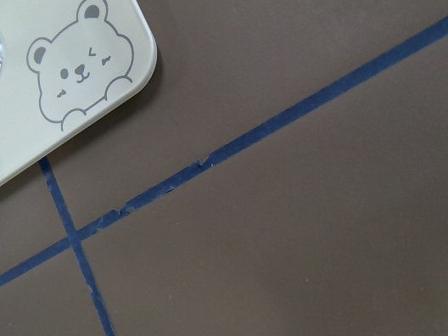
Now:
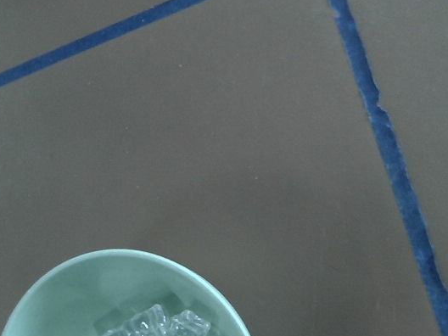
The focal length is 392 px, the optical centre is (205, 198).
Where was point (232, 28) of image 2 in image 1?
[35, 298]
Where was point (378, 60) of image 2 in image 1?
[116, 324]
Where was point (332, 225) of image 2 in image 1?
out of view
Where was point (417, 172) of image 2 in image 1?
out of view
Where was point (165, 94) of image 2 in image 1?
out of view
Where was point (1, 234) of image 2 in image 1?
out of view
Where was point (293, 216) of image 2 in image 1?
out of view
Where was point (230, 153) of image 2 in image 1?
out of view
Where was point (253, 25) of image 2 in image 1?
[46, 297]
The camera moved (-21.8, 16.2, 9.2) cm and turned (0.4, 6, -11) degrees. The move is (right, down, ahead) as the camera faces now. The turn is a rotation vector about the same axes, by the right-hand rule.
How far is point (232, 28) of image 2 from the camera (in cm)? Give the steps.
In image 1: (35, 298)
Lens distortion: small
Corrected for the turn = (35, 298) rotated by (-0.4, -6, 11) degrees = (-34, 266)
Parallax in x = -34 - 232 = -266 px
Pixels from centre = -34 - 205 = -239 px
Depth = (focal length * move right - pixels from centre * move ahead) / parallax = (392 * (-21.8) - (-239) * 9.2) / (-266) = (-8545.6 - (-2198.8)) / (-266) = -6346.8 / (-266) = 23.9 cm
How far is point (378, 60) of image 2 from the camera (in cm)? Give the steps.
In image 1: (116, 324)
Lens distortion: small
Corrected for the turn = (116, 324) rotated by (-0.4, -6, 11) degrees = (48, 307)
Parallax in x = 48 - 378 = -330 px
Pixels from centre = 48 - 205 = -157 px
Depth = (focal length * move right - pixels from centre * move ahead) / parallax = (392 * (-21.8) - (-157) * 9.2) / (-330) = (-8545.6 - (-1444.4)) / (-330) = -7101.2 / (-330) = 21.5 cm
